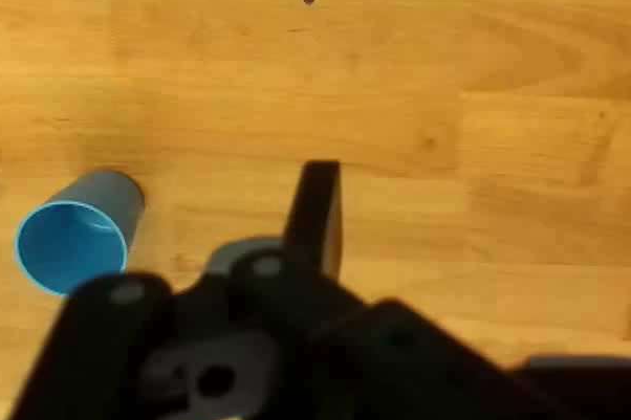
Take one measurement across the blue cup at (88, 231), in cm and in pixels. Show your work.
Actual span ≈ 9.8 cm
Endpoints: (27, 274), (142, 196)
Span in the image = √((142 − 27)² + (274 − 196)²) = 139 px
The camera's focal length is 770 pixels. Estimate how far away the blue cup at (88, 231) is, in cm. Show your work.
Distance from the camera = focal length × actual span / span in the image = 770 × 9.8 / 139 = 54.3 cm
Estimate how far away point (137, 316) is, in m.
0.100
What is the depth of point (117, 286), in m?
0.104
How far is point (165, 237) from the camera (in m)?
0.642
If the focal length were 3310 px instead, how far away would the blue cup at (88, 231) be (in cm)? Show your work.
Distance from the camera = focal length × actual span / span in the image = 3310 × 9.8 / 139 = 233.4 cm
